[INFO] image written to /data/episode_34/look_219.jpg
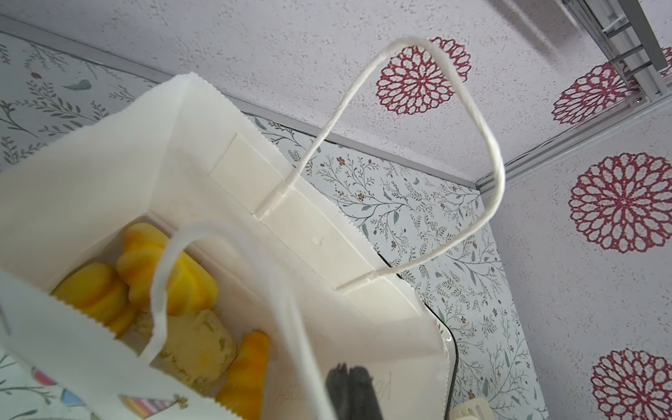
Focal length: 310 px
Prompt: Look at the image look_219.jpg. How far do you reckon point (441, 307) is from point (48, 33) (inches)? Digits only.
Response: 28.5

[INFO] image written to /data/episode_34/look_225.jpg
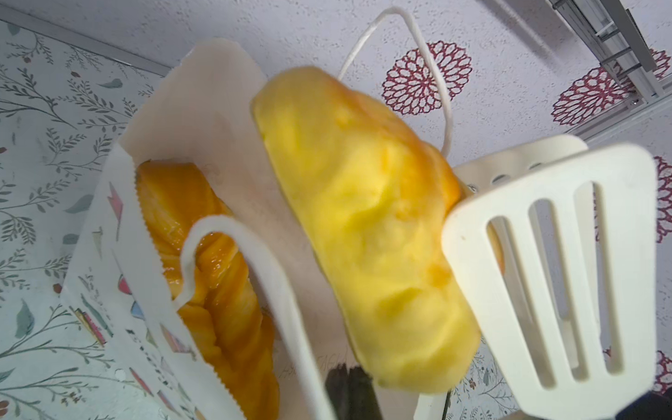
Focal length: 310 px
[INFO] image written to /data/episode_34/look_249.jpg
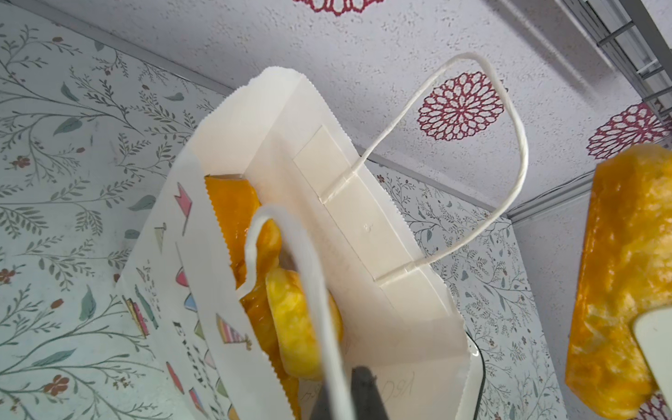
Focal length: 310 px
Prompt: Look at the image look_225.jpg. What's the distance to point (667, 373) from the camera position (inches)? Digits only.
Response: 23.4

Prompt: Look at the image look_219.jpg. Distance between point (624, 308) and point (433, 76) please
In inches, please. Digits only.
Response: 24.6

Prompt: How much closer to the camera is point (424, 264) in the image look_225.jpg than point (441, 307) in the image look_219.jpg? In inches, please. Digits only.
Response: 21.1

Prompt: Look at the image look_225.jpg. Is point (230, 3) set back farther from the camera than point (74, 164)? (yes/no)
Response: yes

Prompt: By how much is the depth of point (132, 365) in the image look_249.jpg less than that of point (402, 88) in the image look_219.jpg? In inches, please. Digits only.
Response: 10.0

